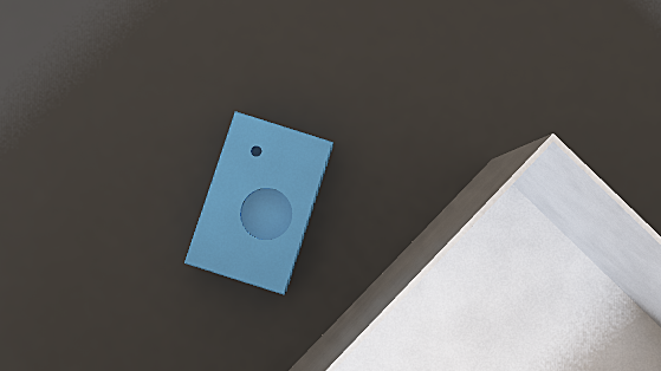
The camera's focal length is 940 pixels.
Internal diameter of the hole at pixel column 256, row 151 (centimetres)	0.4 centimeters
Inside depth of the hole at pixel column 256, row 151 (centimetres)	0.8 centimeters
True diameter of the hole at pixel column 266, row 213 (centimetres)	2.1 centimeters
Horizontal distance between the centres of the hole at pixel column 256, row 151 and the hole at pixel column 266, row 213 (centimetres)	2.5 centimeters
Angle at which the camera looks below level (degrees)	88 deg
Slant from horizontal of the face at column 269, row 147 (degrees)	0 deg
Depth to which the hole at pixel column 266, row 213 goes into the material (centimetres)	0.4 centimeters
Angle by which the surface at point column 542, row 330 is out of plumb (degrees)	90 deg
